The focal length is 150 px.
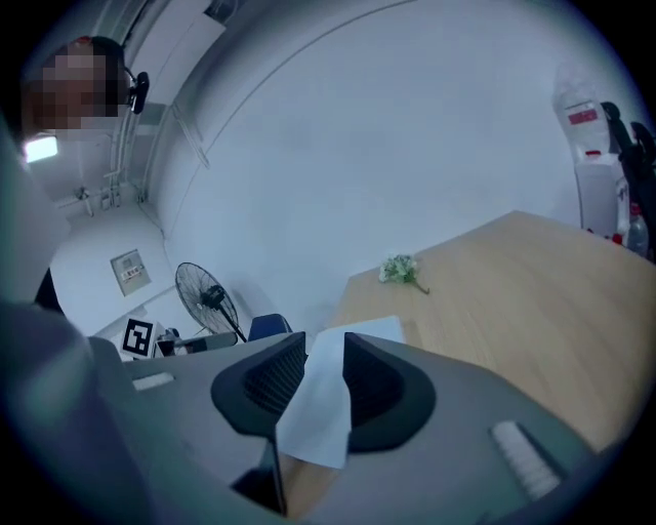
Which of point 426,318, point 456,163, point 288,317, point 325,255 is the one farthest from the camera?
point 288,317

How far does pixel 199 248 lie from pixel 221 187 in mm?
784

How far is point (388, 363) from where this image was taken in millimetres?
63

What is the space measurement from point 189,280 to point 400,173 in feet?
6.245

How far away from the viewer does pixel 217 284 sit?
1331mm

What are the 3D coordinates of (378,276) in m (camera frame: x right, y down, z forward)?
(0.241, 0.075, 0.714)

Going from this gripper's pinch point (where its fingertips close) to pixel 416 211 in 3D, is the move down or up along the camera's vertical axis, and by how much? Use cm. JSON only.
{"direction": "up", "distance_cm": 27.3}

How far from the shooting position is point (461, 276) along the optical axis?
0.390 metres

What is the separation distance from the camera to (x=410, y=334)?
1.165 ft

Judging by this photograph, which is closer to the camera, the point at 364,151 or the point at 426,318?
the point at 426,318

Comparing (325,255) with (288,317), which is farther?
(288,317)

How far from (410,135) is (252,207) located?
98.0 centimetres

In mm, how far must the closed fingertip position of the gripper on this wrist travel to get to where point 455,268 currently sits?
547

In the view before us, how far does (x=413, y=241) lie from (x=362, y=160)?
445 mm

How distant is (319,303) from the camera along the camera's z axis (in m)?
1.023

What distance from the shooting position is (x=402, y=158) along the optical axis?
1.845 feet

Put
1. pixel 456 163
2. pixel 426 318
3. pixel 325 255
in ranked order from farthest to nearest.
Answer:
pixel 325 255 > pixel 456 163 > pixel 426 318

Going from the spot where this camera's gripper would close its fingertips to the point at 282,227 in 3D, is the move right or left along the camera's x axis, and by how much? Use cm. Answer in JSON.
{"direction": "left", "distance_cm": 27.1}

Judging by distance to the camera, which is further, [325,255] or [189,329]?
[189,329]

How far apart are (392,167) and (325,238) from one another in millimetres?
479

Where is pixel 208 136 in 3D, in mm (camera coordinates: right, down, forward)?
(-999, -1037, 895)

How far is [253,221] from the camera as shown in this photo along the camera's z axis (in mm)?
987

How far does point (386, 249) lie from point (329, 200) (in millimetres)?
379

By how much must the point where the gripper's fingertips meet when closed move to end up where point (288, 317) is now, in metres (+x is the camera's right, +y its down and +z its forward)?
(-0.311, 0.406, 1.085)

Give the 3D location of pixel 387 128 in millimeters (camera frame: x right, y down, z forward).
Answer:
(261, -574, 529)

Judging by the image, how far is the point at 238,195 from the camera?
3.163ft

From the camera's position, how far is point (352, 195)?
0.703 metres
